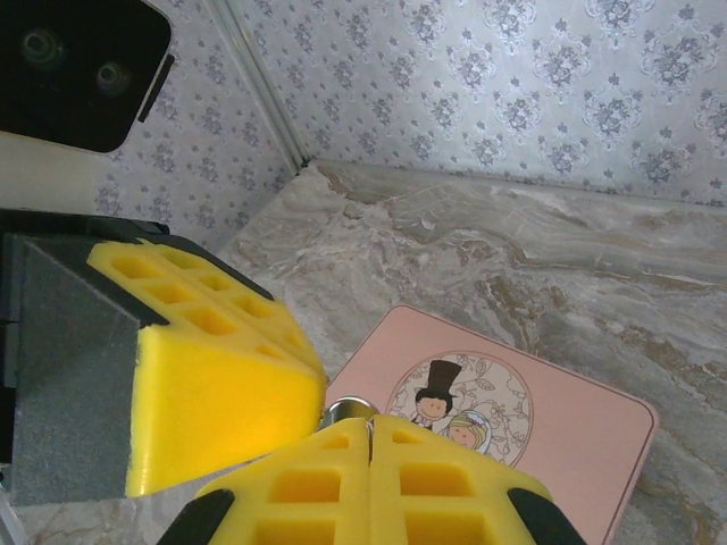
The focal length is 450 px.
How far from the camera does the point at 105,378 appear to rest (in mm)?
78

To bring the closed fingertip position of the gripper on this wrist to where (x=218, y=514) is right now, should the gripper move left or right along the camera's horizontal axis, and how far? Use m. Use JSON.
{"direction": "left", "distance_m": 0.020}

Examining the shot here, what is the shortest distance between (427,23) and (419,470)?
2.006 feet

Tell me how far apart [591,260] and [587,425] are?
255 millimetres

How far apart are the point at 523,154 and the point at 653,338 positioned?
0.999 feet

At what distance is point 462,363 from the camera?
1.247 ft

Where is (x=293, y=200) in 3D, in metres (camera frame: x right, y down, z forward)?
(-0.133, -0.131, 0.817)

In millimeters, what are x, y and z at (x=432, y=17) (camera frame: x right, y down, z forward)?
(84, -322, 557)

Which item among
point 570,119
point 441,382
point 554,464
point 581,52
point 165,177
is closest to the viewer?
point 554,464

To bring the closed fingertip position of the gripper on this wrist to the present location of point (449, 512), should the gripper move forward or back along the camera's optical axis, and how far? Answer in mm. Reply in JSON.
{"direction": "back", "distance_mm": 35}

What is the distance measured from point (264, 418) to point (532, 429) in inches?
11.40

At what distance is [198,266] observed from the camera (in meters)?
0.111

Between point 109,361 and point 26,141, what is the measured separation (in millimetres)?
49

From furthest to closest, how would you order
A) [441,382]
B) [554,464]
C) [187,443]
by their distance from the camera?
1. [441,382]
2. [554,464]
3. [187,443]

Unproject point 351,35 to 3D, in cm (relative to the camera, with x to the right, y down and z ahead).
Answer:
(-2.1, -34.9, 65.2)

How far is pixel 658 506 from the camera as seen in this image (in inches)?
13.31

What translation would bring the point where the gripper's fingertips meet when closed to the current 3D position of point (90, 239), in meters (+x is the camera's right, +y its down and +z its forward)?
(-0.062, -0.043, 0.004)

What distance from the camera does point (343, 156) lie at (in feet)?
2.857

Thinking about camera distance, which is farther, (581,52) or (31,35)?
(581,52)

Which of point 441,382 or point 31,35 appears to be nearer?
point 31,35

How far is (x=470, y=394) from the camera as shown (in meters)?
0.358

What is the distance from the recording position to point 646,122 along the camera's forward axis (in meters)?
0.488

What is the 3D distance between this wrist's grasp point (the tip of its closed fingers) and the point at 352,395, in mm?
311

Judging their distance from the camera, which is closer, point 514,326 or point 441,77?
point 514,326

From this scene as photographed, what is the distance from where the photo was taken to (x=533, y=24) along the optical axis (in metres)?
0.489

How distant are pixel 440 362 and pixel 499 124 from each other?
37.6 centimetres

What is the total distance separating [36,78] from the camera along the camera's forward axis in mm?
85
